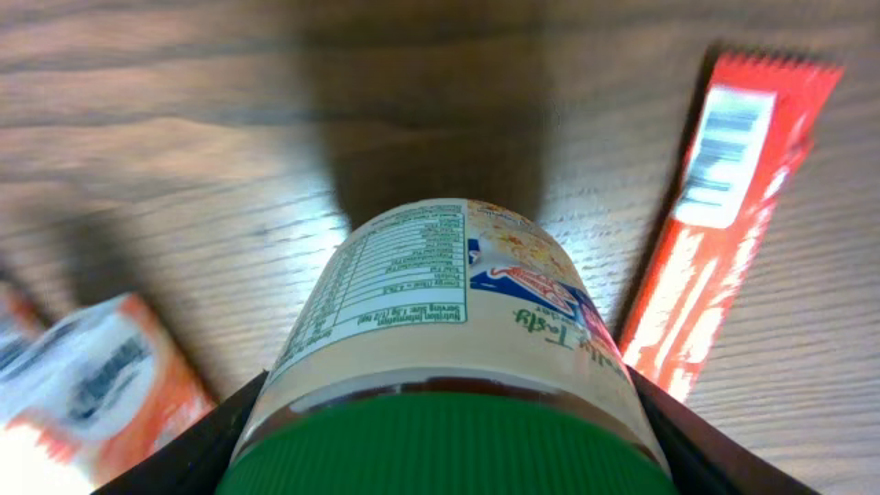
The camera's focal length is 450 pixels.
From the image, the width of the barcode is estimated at 1.6 cm.
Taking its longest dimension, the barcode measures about 3.4 cm.
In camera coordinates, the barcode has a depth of 10.7 cm.
